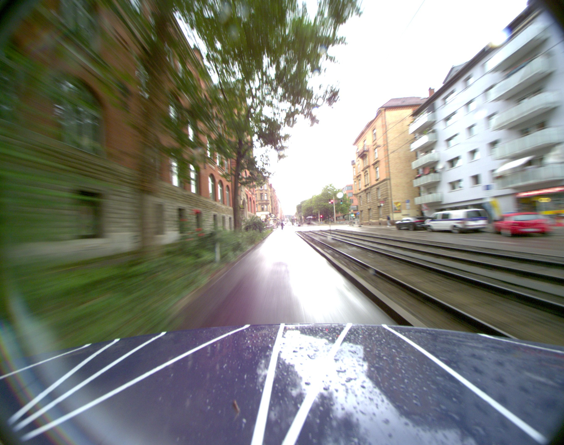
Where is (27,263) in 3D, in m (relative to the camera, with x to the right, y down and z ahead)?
(-1.87, 0.28, 1.45)

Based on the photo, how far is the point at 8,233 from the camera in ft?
4.87

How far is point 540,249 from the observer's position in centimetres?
1128

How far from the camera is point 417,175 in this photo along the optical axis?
32.7 metres

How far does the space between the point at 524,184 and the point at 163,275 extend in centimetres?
2521

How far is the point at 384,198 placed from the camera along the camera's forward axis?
34.3 meters

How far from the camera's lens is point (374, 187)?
3771 cm

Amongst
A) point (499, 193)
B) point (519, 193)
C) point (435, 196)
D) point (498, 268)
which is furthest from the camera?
point (435, 196)

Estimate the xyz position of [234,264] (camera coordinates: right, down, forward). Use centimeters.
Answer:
(-166, 136, 680)

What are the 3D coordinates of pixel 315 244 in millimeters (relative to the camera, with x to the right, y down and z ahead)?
(3666, 2265, 22551)

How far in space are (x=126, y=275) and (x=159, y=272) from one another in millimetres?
733

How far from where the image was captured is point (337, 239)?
1058 inches

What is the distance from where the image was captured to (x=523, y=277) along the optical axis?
6.57 metres

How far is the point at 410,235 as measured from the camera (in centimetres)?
2311

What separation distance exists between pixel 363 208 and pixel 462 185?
21.3 metres

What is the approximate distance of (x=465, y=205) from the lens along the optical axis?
22749mm

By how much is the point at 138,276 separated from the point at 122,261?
5.89 metres

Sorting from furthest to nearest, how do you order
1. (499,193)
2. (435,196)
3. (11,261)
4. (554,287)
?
1. (435,196)
2. (499,193)
3. (554,287)
4. (11,261)

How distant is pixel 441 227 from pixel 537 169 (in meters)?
8.10

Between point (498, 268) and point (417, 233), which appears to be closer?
point (498, 268)

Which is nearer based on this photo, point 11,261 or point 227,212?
point 11,261

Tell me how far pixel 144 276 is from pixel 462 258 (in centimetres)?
1254

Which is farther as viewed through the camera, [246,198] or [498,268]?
[246,198]
